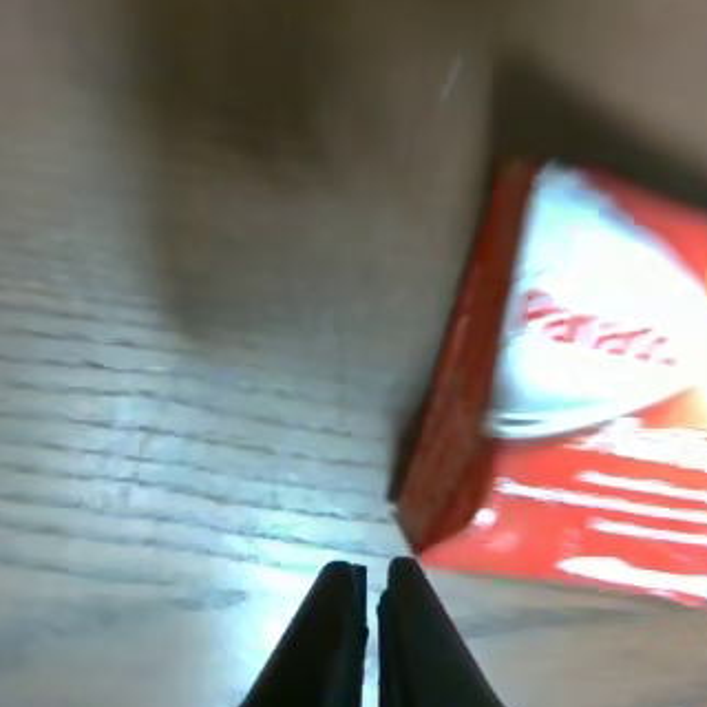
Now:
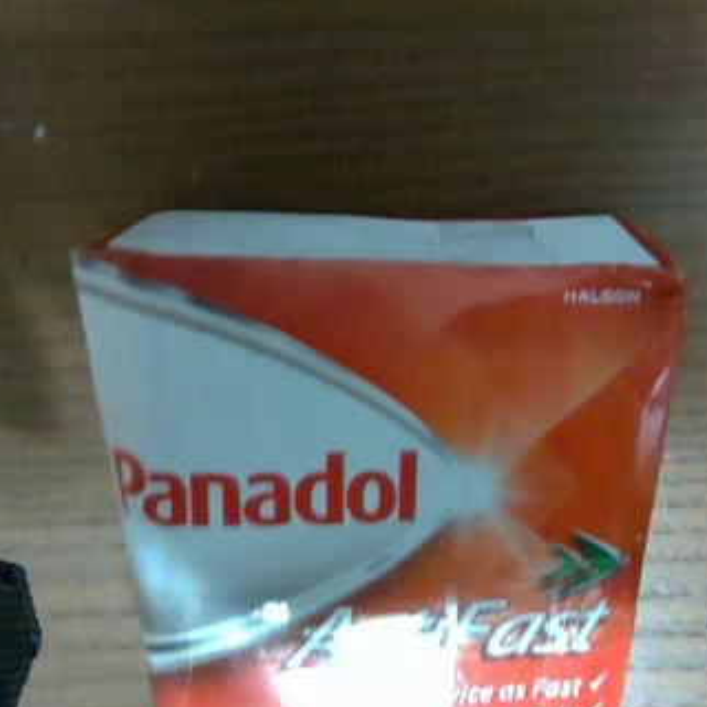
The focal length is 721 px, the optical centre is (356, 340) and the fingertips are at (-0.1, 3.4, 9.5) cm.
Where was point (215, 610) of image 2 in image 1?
[555, 402]
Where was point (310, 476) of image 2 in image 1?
[638, 330]
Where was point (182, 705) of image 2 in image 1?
[513, 464]
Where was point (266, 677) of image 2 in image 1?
[569, 452]
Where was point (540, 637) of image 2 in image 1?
out of view
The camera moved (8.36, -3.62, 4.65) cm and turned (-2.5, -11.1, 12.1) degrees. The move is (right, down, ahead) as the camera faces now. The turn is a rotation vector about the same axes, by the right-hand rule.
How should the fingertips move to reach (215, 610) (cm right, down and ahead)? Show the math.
Match in image 1: (555, 402)
Lens distortion: small
With the camera's turn undone = (555, 402) rotated by (2.5, 11.1, -12.1) degrees = (721, 312)
Shift in x = 721 - 215 = 506 px
Pixels from centre = 721 - 356 = 365 px
Depth = (focal length * move right - pixels from centre * move ahead) / shift = (721 * 8.36 - 365 * 4.65) / 506 = (6027.56 - 1697.25) / 506 = 4330.31 / 506 = 8.6 cm
Right of the camera = (x - centre x) * depth / focal length = (215 - 356) * 8.6 / 721 = -1.7 cm
Down from the camera = (y - centre y) * depth / focal length = (610 - 340) * 8.6 / 721 = 3.2 cm
From the fingertips = (right, down, depth) - fingertips = (-1.7, 3.2, 8.6) - (-0.1, 3.4, 9.5) = (-1.6, -0.2, -0.9) cm
Between the fingers? yes
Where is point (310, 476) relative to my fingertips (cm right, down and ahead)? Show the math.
Match in image 1: (638, 330)
Lens distortion: small
With the camera's turn undone = (638, 330) rotated by (2.5, 11.1, -12.1) degrees = (802, 215)
Shift in x = 802 - 310 = 492 px
Pixels from centre = 802 - 356 = 446 px
Depth = (focal length * move right - pixels from centre * move ahead) / shift = (721 * 8.36 - 446 * 4.65) / 492 = (6027.56 - 2073.9) / 492 = 3953.66 / 492 = 8.0 cm
Right of the camera = (x - centre x) * depth / focal length = (310 - 356) * 8.0 / 721 = -0.5 cm
Down from the camera = (y - centre y) * depth / focal length = (476 - 340) * 8.0 / 721 = 1.5 cm
From the fingertips = (right, down, depth) - fingertips = (-0.5, 1.5, 8.0) - (-0.1, 3.4, 9.5) = (-0.4, -1.9, -1.5) cm
Between the fingers? no
